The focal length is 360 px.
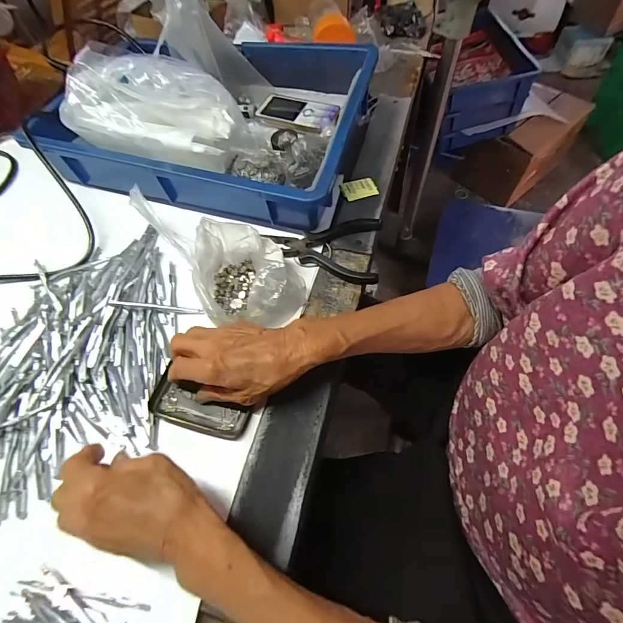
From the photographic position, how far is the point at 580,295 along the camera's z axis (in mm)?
218

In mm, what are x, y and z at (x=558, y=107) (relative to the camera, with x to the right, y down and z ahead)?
(949, -785, 1381)

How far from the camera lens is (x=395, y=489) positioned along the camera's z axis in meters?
0.399

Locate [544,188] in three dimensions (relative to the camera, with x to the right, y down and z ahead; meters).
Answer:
(0.997, -0.525, 1.537)

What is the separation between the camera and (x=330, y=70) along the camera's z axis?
0.542m

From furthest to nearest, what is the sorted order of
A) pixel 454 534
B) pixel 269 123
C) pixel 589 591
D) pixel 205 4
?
pixel 205 4
pixel 269 123
pixel 454 534
pixel 589 591

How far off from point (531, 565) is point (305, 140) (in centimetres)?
44.7

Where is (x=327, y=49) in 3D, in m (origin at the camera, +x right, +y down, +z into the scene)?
(0.023, -0.378, 0.518)

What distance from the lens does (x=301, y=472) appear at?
297mm

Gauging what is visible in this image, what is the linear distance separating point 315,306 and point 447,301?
13.7cm

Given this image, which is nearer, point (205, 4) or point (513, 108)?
point (205, 4)

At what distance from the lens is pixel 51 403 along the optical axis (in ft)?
1.107

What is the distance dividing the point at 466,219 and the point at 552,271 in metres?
1.113

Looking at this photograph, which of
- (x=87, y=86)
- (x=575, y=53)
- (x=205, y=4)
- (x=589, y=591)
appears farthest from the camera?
(x=575, y=53)

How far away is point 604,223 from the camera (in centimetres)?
23.3

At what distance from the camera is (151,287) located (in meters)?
0.420

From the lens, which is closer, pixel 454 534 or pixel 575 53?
pixel 454 534

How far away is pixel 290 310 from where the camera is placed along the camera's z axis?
1.265ft

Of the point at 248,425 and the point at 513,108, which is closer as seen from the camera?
the point at 248,425

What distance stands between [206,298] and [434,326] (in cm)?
21.8

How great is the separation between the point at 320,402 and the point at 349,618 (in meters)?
0.151

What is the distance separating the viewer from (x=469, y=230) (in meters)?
1.249

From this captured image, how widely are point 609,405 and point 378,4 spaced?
2.986 ft
